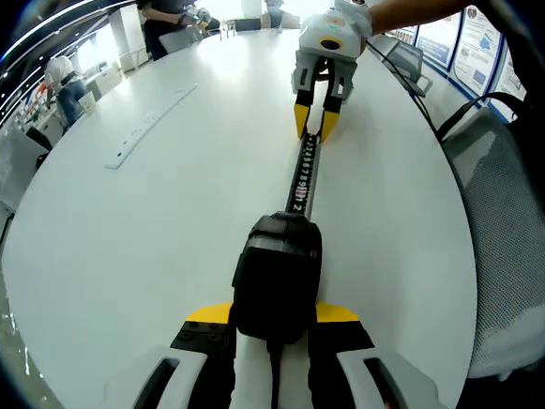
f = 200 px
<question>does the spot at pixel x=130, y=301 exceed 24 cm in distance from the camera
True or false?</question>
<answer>false</answer>
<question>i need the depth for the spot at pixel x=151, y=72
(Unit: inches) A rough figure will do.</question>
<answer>23 in</answer>
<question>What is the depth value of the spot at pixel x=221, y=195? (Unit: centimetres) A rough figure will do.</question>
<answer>22 cm</answer>
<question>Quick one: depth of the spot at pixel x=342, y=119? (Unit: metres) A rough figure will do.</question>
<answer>0.31 m</answer>
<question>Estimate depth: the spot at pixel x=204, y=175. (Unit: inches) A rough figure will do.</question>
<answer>9 in</answer>
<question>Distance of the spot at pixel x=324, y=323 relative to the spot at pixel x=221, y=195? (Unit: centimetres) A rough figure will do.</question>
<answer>17 cm</answer>
